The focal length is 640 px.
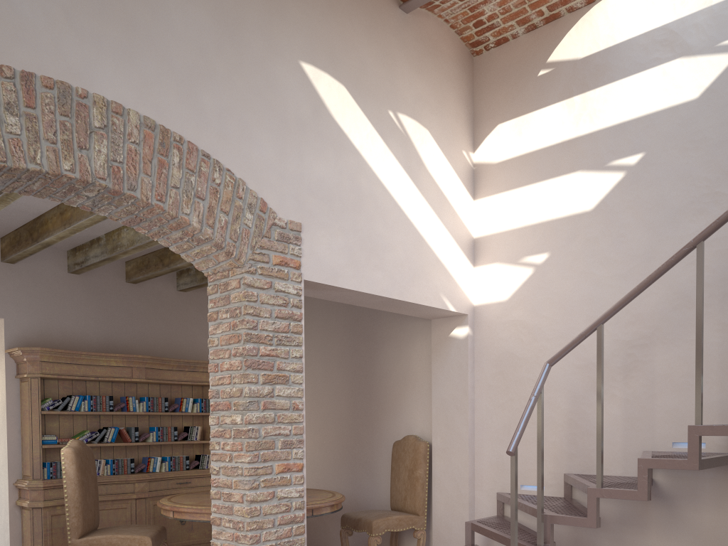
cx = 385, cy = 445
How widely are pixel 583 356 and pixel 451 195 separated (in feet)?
5.49

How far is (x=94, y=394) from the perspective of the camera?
233 inches

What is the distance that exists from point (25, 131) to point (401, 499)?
3.91m

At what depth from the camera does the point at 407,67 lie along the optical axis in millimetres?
4721

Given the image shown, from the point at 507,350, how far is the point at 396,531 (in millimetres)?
1764

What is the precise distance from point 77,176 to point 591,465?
3715 mm

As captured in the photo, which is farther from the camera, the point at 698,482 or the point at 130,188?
the point at 698,482

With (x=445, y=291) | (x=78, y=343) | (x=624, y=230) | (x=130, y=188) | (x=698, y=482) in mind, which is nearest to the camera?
(x=130, y=188)

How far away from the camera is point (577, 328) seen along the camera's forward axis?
481 centimetres

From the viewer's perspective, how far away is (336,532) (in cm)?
662

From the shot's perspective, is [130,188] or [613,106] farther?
[613,106]

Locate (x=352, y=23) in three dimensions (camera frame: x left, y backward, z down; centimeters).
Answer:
(22, -430, -282)

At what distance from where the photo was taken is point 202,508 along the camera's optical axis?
4.65 metres

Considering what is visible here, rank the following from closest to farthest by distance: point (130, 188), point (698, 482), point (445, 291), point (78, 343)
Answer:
point (130, 188) < point (698, 482) < point (445, 291) < point (78, 343)

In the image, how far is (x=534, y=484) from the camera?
5.08 metres

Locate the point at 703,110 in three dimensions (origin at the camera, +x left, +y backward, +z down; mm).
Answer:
(-2063, -4186, -2174)

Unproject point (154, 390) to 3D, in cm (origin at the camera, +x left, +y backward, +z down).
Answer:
(228, -635, -54)

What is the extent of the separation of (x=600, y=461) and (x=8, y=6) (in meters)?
3.64

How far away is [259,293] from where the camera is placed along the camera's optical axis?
12.3ft

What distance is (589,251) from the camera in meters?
4.73

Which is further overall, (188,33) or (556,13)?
(556,13)

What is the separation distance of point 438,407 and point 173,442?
2645 millimetres

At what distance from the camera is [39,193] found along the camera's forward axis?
316 centimetres
